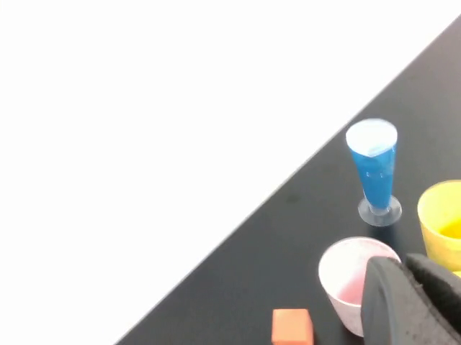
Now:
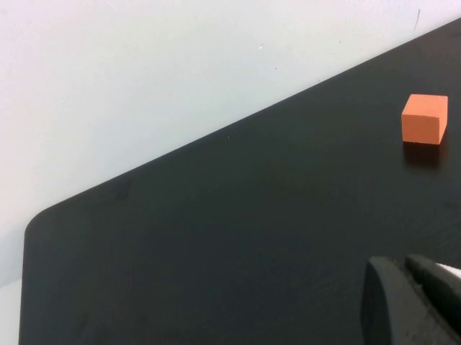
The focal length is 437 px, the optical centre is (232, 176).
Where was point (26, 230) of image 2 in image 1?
out of view
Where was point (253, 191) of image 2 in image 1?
out of view
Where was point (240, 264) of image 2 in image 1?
out of view
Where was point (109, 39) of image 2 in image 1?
out of view
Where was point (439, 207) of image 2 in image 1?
out of view
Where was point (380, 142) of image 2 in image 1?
out of view
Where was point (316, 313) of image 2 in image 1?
out of view
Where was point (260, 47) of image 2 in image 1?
[114, 270]
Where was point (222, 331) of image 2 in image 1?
out of view
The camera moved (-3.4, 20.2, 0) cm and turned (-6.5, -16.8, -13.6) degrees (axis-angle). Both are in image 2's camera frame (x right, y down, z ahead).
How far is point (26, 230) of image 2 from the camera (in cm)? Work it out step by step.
In image 1: out of view, so can't triangulate
Estimated depth ≈ 56.4 cm
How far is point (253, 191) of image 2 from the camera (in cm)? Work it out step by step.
In image 1: out of view, so can't triangulate
Estimated depth ≈ 49.1 cm
